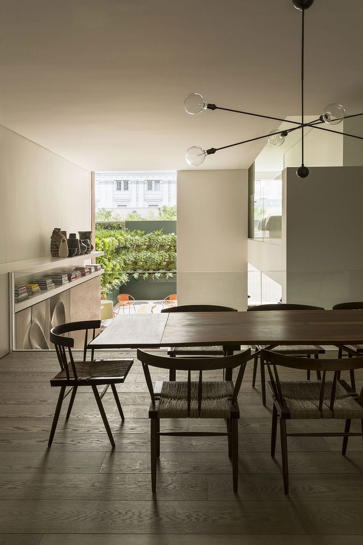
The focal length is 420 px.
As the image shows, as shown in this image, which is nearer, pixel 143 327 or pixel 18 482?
pixel 18 482

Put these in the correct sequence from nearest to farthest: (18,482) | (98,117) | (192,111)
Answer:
(18,482) < (192,111) < (98,117)

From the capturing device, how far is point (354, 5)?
2426 mm

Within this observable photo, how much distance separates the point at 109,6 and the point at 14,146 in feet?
10.6

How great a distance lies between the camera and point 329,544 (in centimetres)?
172

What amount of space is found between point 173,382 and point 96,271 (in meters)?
5.62

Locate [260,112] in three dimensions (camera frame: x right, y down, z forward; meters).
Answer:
(0.84, -1.70, 4.50)

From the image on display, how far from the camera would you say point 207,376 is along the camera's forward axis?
362 cm

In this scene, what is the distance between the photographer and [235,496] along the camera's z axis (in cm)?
204

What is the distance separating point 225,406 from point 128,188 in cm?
2401

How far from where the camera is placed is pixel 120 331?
269 cm

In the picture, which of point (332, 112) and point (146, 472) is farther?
point (332, 112)

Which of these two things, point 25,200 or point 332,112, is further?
point 25,200

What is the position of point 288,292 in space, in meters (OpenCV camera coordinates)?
(1.25, 0.23, 4.98)

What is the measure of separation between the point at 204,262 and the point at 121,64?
5686 millimetres

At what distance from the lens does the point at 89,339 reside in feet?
28.2

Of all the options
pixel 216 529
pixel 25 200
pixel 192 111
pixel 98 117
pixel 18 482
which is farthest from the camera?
pixel 25 200

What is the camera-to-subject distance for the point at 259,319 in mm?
2953

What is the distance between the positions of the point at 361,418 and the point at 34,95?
12.2 feet

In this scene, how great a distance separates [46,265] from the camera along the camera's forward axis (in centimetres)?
518

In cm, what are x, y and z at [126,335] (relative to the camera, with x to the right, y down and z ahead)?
(-33, 38, 256)

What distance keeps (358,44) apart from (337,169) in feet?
8.04

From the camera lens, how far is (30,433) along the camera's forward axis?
2.66 m
